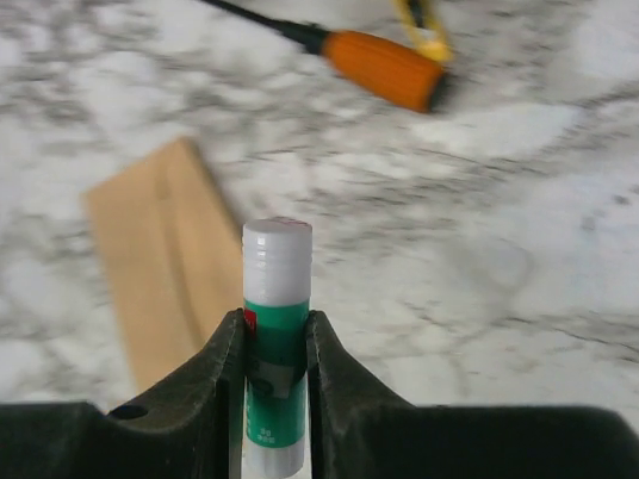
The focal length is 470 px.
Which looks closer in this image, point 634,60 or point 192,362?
point 192,362

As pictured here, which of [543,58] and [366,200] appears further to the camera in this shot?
[366,200]

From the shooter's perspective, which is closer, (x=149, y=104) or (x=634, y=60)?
(x=634, y=60)

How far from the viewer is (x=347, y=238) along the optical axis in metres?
0.274

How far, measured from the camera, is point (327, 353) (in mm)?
104

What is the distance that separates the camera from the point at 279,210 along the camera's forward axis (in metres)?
0.293

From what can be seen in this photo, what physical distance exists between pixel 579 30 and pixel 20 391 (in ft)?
1.752

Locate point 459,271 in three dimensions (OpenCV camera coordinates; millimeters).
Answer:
(73, 17, 246)

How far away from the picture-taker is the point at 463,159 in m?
0.242

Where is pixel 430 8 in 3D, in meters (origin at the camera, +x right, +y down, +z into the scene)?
(0.056, -0.116, 0.240)

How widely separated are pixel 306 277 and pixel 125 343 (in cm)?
28.8

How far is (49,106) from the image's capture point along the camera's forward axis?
0.388 m

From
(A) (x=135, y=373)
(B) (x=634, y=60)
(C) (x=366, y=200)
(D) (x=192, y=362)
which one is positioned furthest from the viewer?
(A) (x=135, y=373)

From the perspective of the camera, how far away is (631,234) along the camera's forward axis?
8.33 inches

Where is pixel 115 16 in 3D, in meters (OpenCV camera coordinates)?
(-0.152, -0.166, 0.345)

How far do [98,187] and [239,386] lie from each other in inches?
12.92

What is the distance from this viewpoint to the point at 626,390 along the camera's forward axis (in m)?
0.216

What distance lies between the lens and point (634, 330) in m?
0.213

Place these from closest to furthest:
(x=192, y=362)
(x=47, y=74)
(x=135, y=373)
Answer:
(x=192, y=362), (x=135, y=373), (x=47, y=74)

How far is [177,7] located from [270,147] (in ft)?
0.401

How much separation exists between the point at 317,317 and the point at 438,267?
0.132m

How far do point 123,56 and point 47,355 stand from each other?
27.8 centimetres

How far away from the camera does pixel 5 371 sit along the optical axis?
45.6 cm
